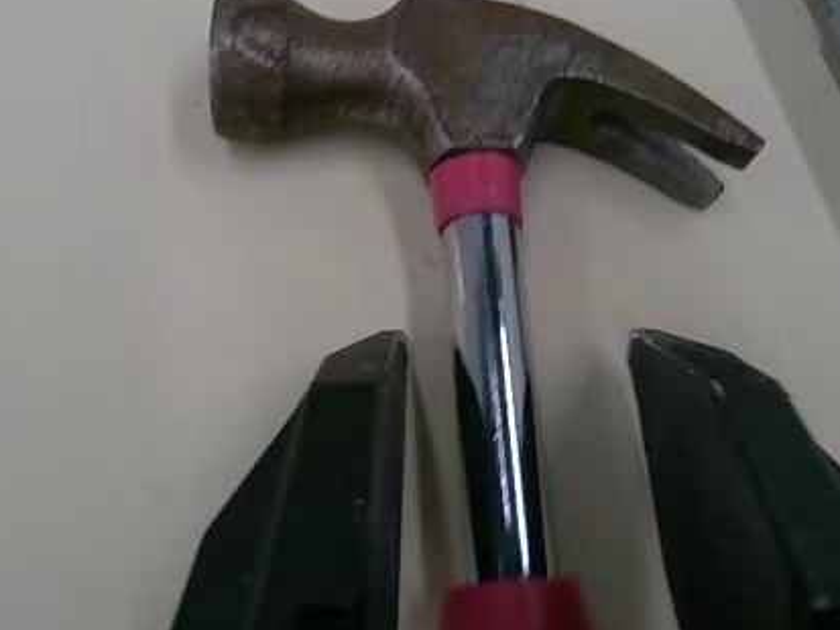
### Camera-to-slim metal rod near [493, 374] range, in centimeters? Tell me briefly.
It's roughly 9.5 centimeters from the lens.

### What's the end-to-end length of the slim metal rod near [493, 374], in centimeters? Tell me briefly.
Best guess, 4.3 centimeters.

